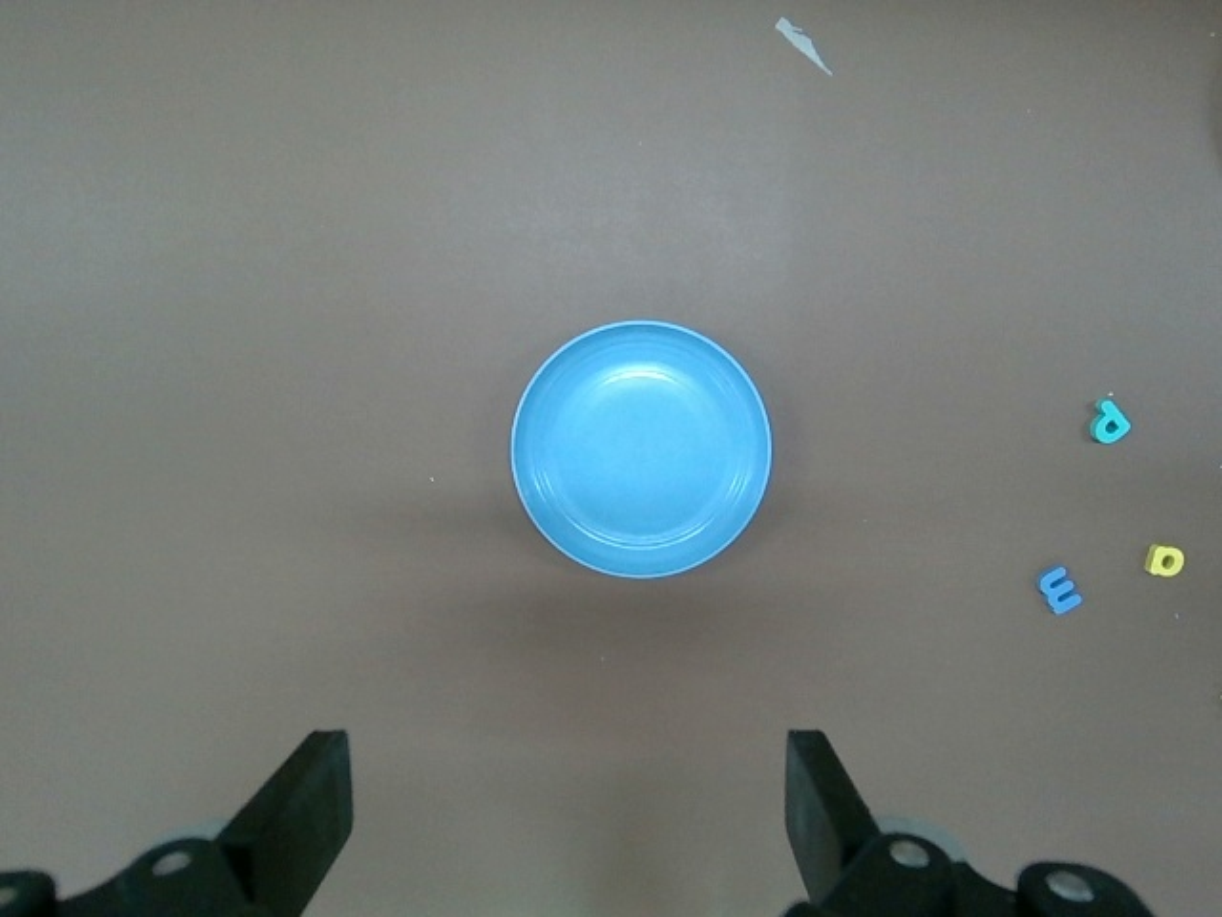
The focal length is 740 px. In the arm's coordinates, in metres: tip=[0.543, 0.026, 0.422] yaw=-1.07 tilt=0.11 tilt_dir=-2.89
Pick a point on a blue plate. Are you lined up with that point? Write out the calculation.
Blue plate: at (642, 438)
Going straight down, the gripper lands at: (618, 443)
Error right in the image ≈ 0.019 m
Error up in the image ≈ 0.003 m
Image right, in the arm's axes = (cos(yaw), sin(yaw)) = (cos(-1.07), sin(-1.07)) = (0.480, -0.877)
Image up, in the arm's axes = (-sin(yaw), cos(yaw)) = (0.877, 0.480)
Move = error right · image right + error up · image up = 0.019 · (0.480, -0.877) + 0.003 · (0.877, 0.480) = (0.012, -0.015) m
Target = tip + move = (0.543, 0.026) + (0.012, -0.015) = (0.555, 0.011) m
Distance to move = √(0.012² + (-0.015)²) = 0.019 m
Lined up (within 0.02 m)? 0.019 < 0.02, so yes
